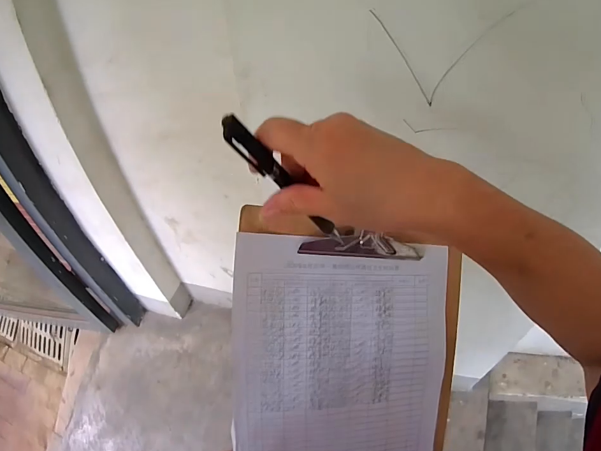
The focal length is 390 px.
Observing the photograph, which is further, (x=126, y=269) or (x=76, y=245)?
(x=126, y=269)

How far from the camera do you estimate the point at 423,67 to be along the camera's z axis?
457mm

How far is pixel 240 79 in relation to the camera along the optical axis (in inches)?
21.56

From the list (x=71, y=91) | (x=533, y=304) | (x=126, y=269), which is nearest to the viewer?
(x=533, y=304)

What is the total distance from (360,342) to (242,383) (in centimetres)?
11.5

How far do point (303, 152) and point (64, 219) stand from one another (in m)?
1.277

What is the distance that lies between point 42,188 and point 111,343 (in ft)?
3.005

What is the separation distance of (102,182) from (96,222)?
17.4 centimetres

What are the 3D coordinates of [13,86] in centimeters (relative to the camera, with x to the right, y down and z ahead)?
(-77.0, -37.2, 78.5)

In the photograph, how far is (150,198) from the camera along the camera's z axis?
1.215m

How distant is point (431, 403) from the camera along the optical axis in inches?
14.13

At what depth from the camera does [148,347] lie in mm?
1667

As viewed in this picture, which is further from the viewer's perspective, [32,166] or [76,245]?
[76,245]

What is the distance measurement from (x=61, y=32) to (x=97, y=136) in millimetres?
340

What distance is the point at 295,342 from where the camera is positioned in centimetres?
33.7

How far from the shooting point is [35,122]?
886mm

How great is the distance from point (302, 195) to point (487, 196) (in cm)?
12.1

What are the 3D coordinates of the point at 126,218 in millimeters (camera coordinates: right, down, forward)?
(-594, -28, 1243)

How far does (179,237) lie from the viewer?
135.1 centimetres

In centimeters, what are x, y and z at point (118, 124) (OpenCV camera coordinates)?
(-51.3, -28.4, 99.3)

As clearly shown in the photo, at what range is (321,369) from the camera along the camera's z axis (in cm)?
33.8

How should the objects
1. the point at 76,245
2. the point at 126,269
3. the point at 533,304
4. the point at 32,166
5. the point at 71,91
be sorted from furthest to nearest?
the point at 126,269
the point at 76,245
the point at 32,166
the point at 71,91
the point at 533,304

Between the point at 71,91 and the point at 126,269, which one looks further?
the point at 126,269
